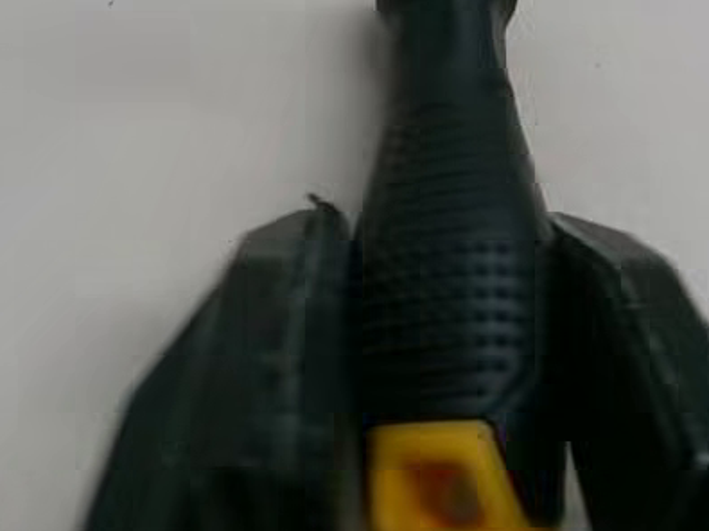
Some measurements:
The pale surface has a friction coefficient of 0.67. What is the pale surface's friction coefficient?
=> The pale surface's friction coefficient is 0.67.
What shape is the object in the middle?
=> Long, narrowing towards the top
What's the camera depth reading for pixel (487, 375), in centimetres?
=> 7.2
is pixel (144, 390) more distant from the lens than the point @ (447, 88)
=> No
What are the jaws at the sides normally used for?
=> Gripping and holding things
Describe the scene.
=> A black object with a textured grip and a yellow part at its lower end lies between two dark gripper jaws. Behind it is a plain, pale grey surface with a few tiny specks. The picture is rather blurry.
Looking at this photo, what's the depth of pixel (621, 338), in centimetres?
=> 6.3
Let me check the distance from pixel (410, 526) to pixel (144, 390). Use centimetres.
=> 3.0
